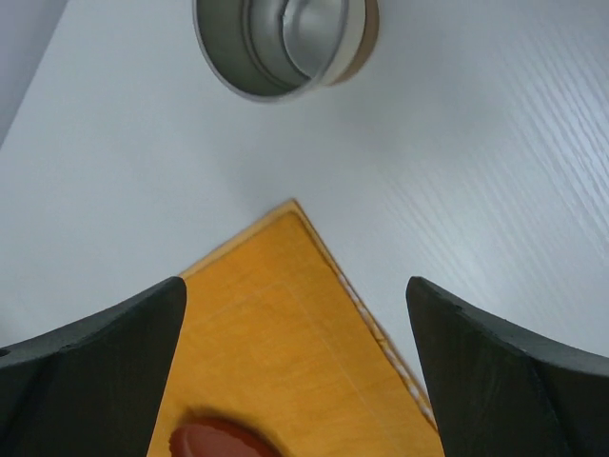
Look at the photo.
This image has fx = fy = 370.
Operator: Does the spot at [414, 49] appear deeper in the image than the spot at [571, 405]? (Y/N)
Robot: Y
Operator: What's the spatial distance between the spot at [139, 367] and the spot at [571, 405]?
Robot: about 10.3 cm
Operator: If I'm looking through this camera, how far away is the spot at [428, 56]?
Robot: about 21.4 cm
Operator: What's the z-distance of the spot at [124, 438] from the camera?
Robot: about 9.8 cm
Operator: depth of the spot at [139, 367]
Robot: about 10.6 cm
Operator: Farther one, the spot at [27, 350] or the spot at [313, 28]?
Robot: the spot at [313, 28]
